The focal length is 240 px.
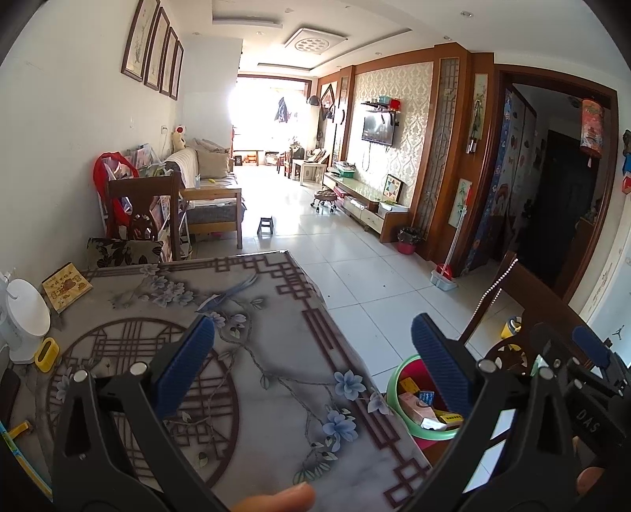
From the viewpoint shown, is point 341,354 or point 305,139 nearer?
point 341,354

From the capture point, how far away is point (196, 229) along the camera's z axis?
2094mm

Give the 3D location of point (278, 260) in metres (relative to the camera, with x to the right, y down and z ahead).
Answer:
(-0.109, 0.039, 0.740)

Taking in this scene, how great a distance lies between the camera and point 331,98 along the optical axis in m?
4.196

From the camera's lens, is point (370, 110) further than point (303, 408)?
Yes

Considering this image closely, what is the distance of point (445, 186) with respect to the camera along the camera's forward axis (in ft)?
6.919

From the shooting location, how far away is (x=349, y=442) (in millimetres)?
283

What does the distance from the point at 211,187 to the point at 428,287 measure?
88.30 inches

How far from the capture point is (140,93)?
1.187 metres

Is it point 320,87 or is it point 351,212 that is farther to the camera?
point 320,87

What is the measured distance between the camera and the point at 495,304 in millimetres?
1813

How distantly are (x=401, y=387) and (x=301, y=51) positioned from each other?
4.267 metres

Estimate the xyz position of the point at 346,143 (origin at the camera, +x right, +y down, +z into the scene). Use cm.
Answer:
(58.6, -184.3, 399.1)

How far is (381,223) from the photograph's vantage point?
8.868ft

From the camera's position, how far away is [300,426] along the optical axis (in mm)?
305

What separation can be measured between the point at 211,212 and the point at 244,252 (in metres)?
0.487

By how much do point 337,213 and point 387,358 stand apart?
8.064 feet
